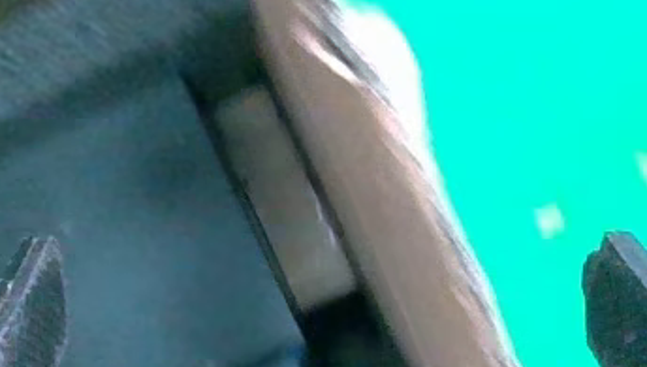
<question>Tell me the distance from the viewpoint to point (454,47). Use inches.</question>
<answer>I'd say 18.1 in.</answer>
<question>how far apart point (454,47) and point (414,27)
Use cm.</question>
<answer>Approximately 2.5 cm.</answer>
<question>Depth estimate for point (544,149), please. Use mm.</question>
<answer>I'd say 459 mm.</answer>
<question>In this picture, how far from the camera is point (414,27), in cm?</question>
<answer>Around 45.9 cm.</answer>
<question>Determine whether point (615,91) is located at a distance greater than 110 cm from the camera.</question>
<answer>No</answer>
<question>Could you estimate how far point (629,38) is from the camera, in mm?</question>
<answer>About 460 mm.</answer>
